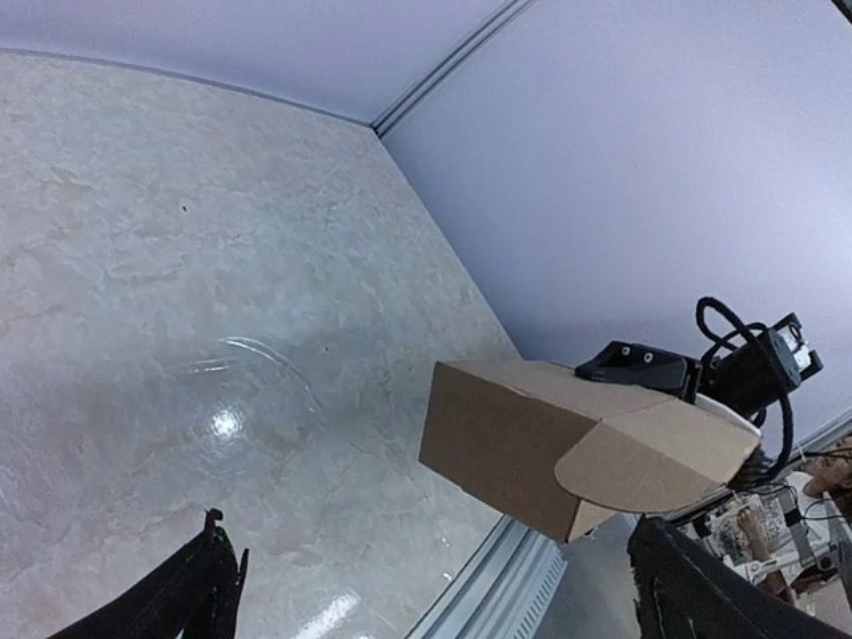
the cardboard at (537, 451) lateral position vs fingertips (millimetres; count right as positive): 48
end effector to the cardboard axial (millimetres): 92
